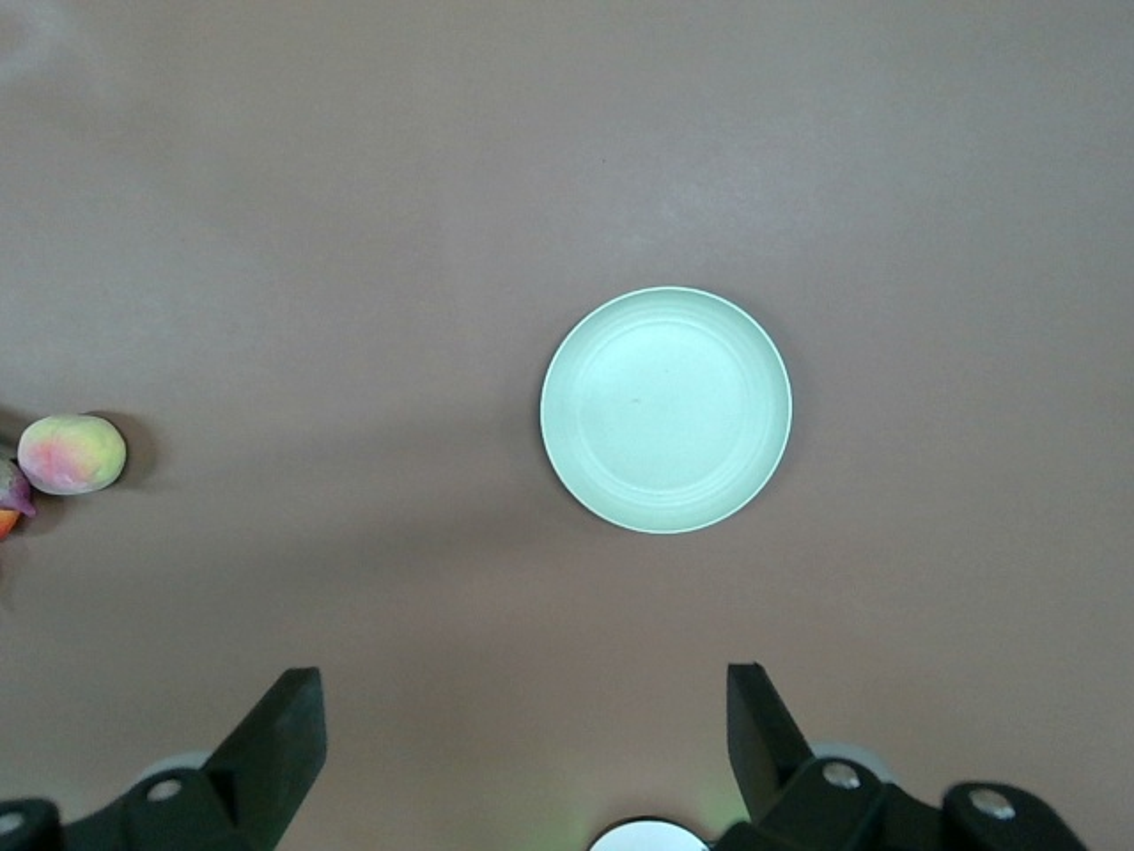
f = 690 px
Am I right that the green plate at (667, 410) is wider than 0.1 meters? Answer: yes
Find the distance between the green plate at (667, 410) and the peach at (73, 452). (Unit: m) Answer: 0.536 meters
What's the range from the camera to the green plate at (667, 410)? (Unit: m) Answer: 0.635 meters
